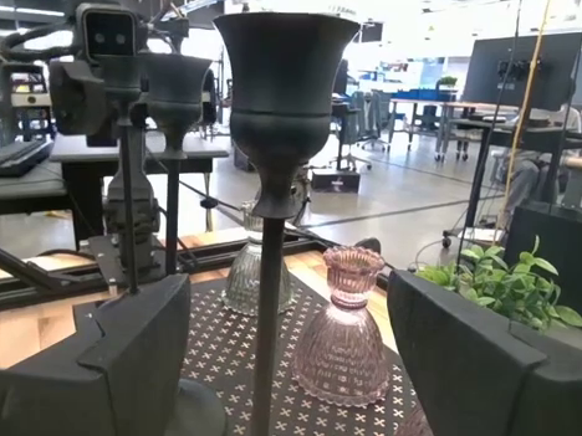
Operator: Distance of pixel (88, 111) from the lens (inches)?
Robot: approx. 12.5 inches
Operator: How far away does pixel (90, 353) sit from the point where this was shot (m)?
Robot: approx. 0.059 meters
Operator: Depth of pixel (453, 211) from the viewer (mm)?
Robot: approx. 4196 millimeters
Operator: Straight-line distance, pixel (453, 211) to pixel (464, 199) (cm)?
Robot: approx. 55.2 centimeters
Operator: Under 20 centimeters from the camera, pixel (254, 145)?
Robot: yep
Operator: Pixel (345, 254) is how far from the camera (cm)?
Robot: approx. 27.0 centimeters
